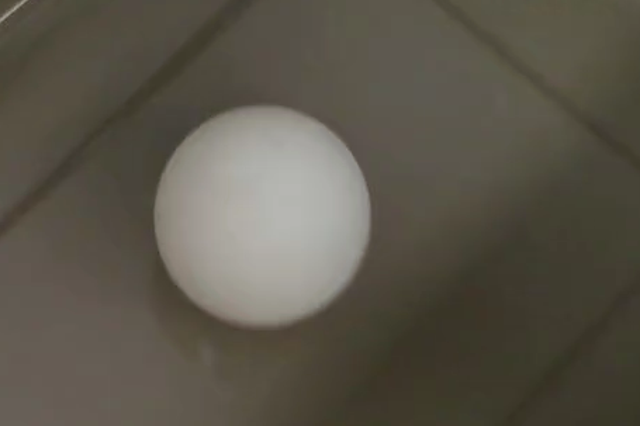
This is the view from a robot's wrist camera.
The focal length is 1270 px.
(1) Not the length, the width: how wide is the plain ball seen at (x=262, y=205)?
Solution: 42 millimeters
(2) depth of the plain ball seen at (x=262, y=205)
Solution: 235 millimeters
